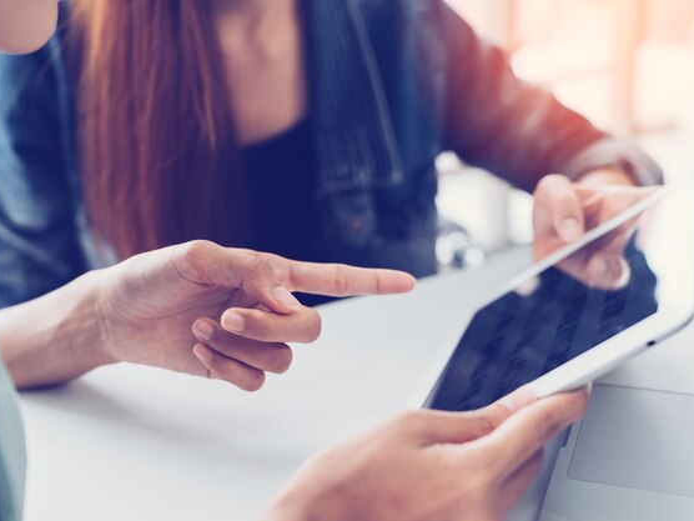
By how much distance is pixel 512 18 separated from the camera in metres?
2.28

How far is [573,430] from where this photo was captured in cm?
56

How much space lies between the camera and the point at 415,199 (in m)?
1.10

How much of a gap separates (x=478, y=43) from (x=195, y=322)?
625 millimetres

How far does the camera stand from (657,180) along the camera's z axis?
3.01ft

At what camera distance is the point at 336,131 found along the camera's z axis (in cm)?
102

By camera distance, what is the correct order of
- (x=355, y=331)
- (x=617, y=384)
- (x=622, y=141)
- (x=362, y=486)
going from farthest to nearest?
(x=622, y=141)
(x=355, y=331)
(x=617, y=384)
(x=362, y=486)

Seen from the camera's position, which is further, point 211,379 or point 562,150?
point 562,150

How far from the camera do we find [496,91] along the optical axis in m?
1.06

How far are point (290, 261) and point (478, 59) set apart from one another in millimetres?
592

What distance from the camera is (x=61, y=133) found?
0.92m

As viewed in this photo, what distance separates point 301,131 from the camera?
100 cm

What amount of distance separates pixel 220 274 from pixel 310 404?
0.15m

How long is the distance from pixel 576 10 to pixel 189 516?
7.56ft

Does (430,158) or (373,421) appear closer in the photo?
(373,421)

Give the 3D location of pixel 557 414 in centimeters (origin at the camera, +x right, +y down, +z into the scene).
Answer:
(12, 8, 46)

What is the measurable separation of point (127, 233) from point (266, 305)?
1.27 feet

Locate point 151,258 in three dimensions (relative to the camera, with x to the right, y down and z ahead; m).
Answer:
(-0.14, 0.00, 0.59)

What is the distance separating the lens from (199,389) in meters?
0.69

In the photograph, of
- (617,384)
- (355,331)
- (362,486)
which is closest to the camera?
(362,486)

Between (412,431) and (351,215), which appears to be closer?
(412,431)

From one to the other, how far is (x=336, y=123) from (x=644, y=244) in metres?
0.51

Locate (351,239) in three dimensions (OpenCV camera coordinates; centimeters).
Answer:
(1, -3, 105)
